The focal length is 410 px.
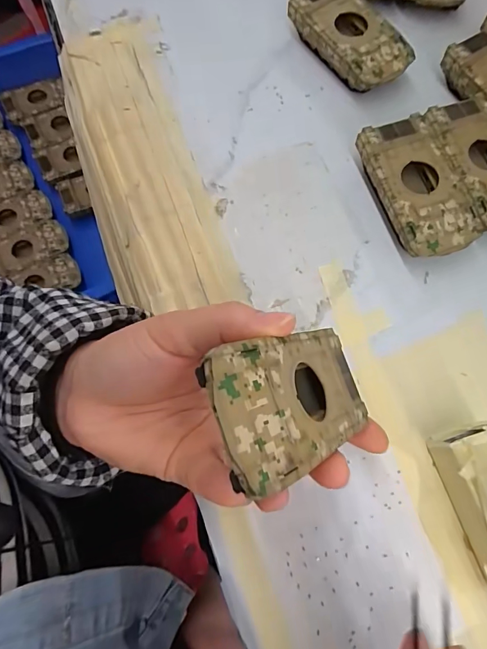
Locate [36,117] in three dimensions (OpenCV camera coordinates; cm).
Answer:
(-27.3, -27.9, 56.7)

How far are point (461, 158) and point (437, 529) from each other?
22.8cm

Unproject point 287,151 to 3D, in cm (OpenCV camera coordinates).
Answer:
(3.3, -12.6, 29.2)

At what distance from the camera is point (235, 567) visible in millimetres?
222

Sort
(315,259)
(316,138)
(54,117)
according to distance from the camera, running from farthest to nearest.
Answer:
1. (54,117)
2. (316,138)
3. (315,259)

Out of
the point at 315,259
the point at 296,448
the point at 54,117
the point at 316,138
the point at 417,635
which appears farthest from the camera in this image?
the point at 54,117

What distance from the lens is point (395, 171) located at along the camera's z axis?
0.831ft

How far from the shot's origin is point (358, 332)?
250 millimetres

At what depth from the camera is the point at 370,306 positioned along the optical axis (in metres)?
0.25

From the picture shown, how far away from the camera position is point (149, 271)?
0.889ft

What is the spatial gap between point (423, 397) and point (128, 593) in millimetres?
250

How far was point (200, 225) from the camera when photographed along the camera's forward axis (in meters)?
0.28

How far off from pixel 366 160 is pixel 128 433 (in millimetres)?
220

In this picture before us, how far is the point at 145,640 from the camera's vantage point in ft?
1.22

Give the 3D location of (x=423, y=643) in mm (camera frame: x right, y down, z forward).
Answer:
(73, 128, 163)

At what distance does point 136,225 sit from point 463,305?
219mm

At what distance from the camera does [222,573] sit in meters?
0.22

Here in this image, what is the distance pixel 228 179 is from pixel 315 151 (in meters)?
0.07

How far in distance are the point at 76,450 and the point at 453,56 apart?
1.169 ft

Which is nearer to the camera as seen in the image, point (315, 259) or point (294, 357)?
point (294, 357)

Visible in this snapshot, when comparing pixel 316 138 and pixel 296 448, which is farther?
pixel 316 138

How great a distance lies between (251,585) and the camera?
0.22m

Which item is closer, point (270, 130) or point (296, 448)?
point (296, 448)
